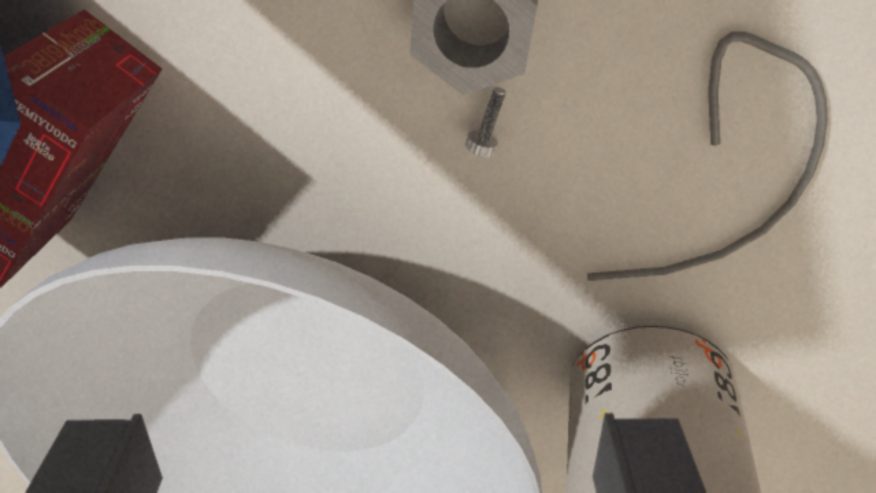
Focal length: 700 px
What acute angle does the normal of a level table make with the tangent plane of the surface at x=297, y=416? 90 deg
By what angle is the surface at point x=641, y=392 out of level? 90 deg
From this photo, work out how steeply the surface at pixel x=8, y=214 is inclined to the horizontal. 0 deg
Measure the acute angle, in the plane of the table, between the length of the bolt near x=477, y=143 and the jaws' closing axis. 75 deg
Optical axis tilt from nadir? 38 deg
